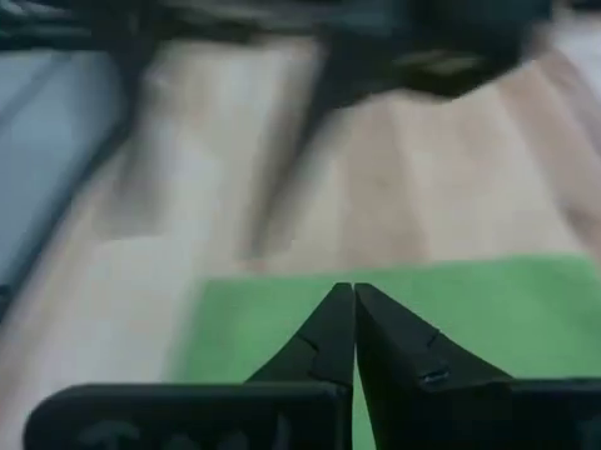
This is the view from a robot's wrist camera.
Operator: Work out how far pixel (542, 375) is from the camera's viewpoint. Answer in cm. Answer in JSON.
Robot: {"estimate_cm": 18.0}
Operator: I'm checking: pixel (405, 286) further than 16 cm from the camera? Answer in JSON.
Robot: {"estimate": true}
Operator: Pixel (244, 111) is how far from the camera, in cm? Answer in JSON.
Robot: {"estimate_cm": 35.2}
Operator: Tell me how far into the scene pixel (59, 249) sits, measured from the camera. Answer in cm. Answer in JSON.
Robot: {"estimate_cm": 26.2}
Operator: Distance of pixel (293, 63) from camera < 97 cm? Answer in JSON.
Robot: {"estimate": true}
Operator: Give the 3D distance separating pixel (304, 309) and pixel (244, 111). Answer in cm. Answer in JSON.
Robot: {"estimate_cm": 20.4}
